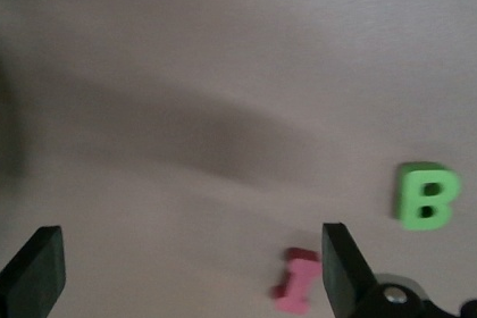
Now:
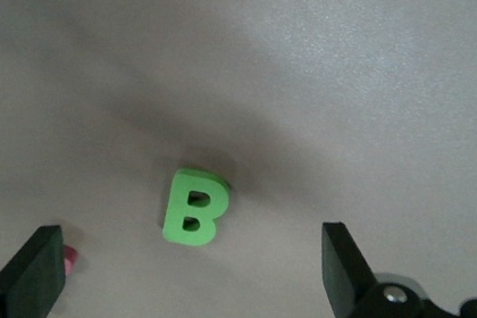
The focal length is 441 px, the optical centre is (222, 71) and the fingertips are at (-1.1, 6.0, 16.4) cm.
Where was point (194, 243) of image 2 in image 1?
[431, 227]
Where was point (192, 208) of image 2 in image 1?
[425, 198]
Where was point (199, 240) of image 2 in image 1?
[435, 224]
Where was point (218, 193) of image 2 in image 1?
[450, 180]
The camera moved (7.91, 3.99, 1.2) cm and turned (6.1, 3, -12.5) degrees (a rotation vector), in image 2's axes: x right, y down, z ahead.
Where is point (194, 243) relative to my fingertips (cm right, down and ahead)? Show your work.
Match in image 1: (431, 227)
Lens distortion: small
With the camera's turn undone = (431, 227) rotated by (-6.1, -3, 12.5) degrees = (369, 319)
Parallax in x = 369 − 194 = 175 px
Pixels from centre = 369 − 222 = 147 px
Depth = (focal length × move right − pixels from centre × move ahead) ÷ parallax = (441 × 7.91 − 147 × 1.2) ÷ 175 = (3488.31 − 176.4) ÷ 175 = 3311.91 ÷ 175 = 18.9 cm
Right of the camera = (x − centre x) × depth ÷ focal length = (194 − 222) × 18.9 ÷ 441 = -1.2 cm
Down from the camera = (y − centre y) × depth ÷ focal length = (243 − 71) × 18.9 ÷ 441 = 7.4 cm
From the fingertips = (right, down, depth) − fingertips = (-1.2, 7.4, 18.9) − (-1.1, 6.0, 16.4) = (-0.1, 1.4, 2.5) cm
Between the fingers? no
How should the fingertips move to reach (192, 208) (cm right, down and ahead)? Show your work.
Match in image 1: (425, 198)
Lens distortion: small
With the camera's turn undone = (425, 198) rotated by (-6.1, -3, 12.5) degrees = (368, 287)
Parallax in x = 368 − 192 = 176 px
Pixels from centre = 368 − 222 = 146 px
Depth = (focal length × move right − pixels from centre × move ahead) ÷ parallax = (441 × 7.91 − 146 × 1.2) ÷ 176 = (3488.31 − 175.2) ÷ 176 = 3313.11 ÷ 176 = 18.8 cm
Right of the camera = (x − centre x) × depth ÷ focal length = (192 − 222) × 18.8 ÷ 441 = -1.3 cm
Down from the camera = (y − centre y) × depth ÷ focal length = (208 − 71) × 18.8 ÷ 441 = 5.8 cm
From the fingertips = (right, down, depth) − fingertips = (-1.3, 5.8, 18.8) − (-1.1, 6.0, 16.4) = (-0.2, -0.2, 2.4) cm
Between the fingers? no
